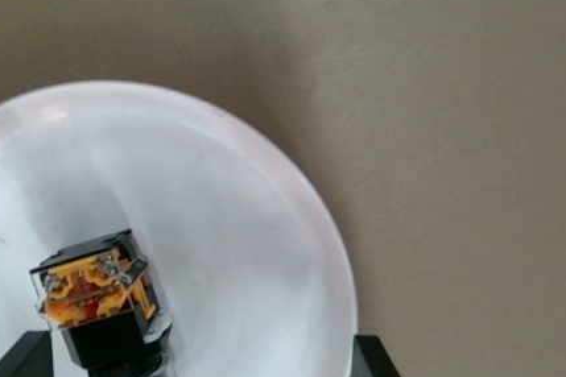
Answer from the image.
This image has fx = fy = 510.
the orange switch at [102, 327] depth from viewpoint: 7.2 inches
required lateral move for the orange switch at [102, 327]: left
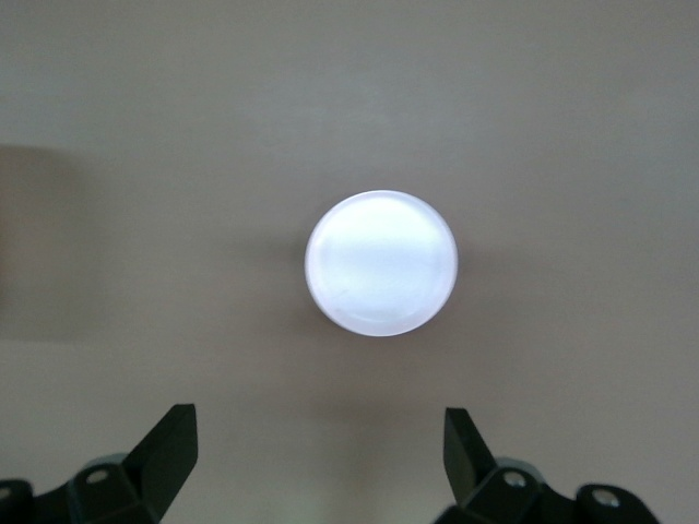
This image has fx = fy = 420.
the plate at [381, 264] depth from viewpoint: 21.0 inches
required lateral move for the plate at [381, 264]: right
